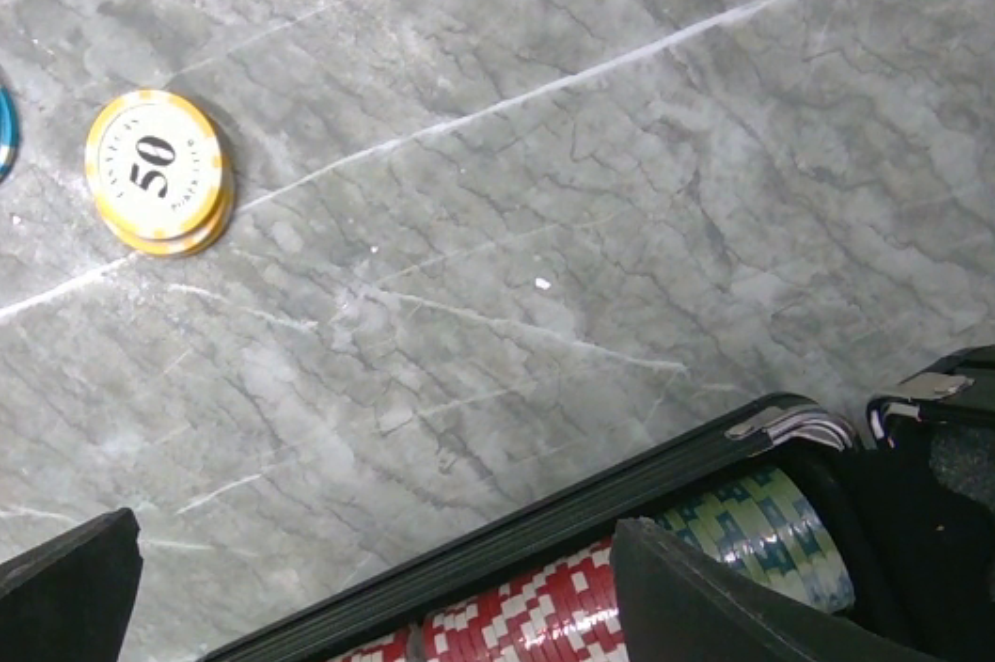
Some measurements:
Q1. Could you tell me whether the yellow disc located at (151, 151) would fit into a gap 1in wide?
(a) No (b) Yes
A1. a

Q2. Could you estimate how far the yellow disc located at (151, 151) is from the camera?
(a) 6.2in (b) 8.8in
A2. b

